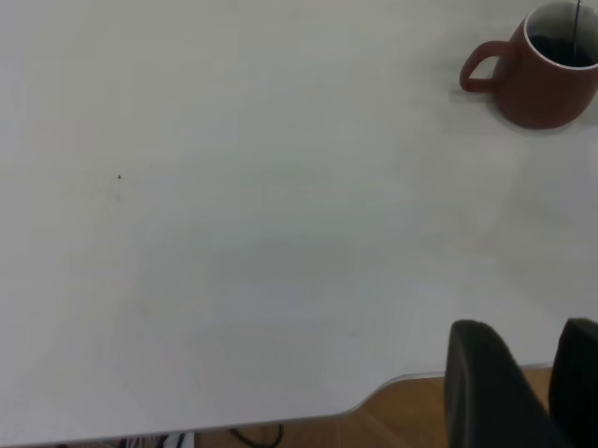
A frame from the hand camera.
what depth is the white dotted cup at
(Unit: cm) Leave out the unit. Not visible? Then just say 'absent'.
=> absent
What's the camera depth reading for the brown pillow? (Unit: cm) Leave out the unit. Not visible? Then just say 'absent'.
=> absent
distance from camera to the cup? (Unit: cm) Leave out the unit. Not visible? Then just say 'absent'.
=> 49.9
